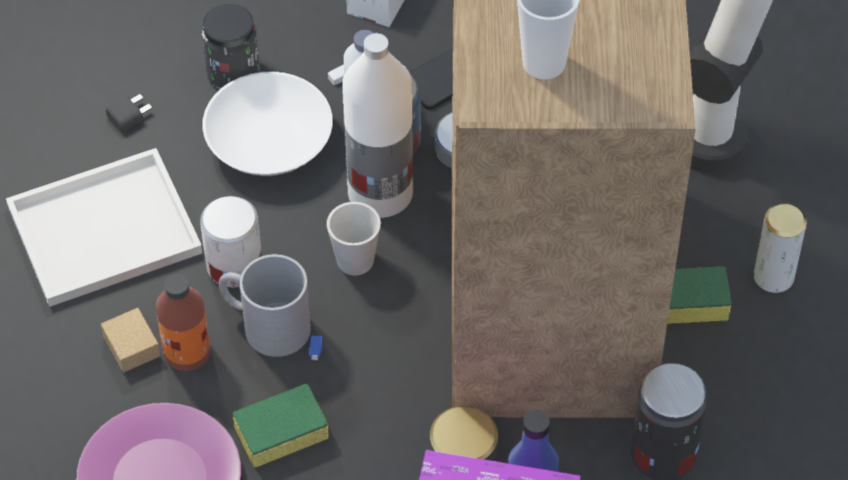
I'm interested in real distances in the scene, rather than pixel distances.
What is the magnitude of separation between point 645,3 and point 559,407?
599 mm

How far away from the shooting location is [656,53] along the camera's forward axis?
8.379ft

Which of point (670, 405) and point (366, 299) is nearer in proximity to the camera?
point (670, 405)

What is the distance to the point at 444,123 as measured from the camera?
3207 millimetres

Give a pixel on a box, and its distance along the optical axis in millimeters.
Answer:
(130, 340), 3008 millimeters

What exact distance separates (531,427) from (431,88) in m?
0.728

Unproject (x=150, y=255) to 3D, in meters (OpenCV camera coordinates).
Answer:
(-0.364, 0.021, 3.120)

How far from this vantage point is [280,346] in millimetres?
3011

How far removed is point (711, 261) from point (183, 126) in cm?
75.1

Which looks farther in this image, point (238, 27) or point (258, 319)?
point (238, 27)

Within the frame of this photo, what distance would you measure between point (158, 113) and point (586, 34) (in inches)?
34.85

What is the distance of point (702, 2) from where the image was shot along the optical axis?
133.05 inches

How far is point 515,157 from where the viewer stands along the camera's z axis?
2535 mm

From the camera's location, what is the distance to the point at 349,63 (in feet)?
10.454

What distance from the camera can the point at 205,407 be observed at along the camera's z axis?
2986mm

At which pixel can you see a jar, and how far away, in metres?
(668, 421), 2.810 metres

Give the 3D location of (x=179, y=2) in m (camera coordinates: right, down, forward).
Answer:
(-0.353, -0.343, 3.382)

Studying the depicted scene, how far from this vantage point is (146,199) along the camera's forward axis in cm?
317.4

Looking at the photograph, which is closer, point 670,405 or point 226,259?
point 670,405
